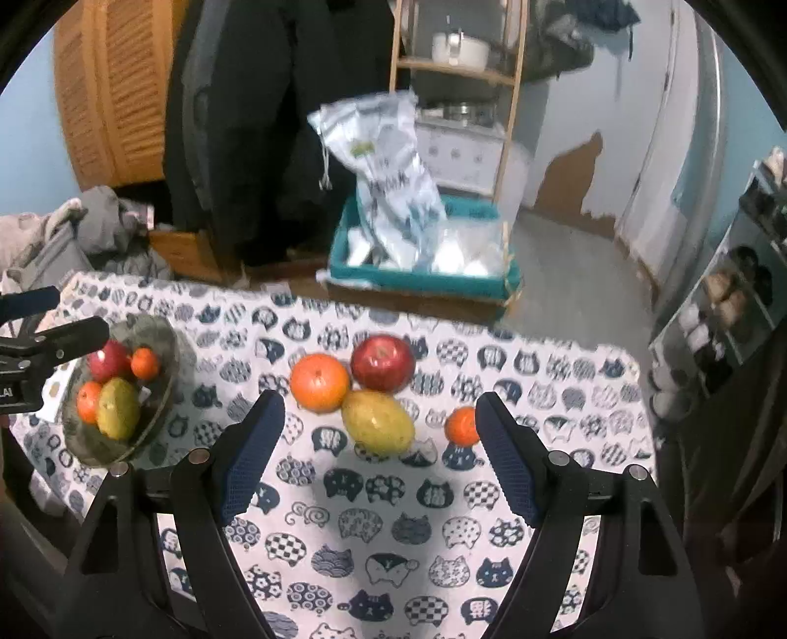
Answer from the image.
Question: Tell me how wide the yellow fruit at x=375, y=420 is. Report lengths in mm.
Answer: 76 millimetres.

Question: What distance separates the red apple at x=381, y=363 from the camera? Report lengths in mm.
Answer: 313 millimetres.

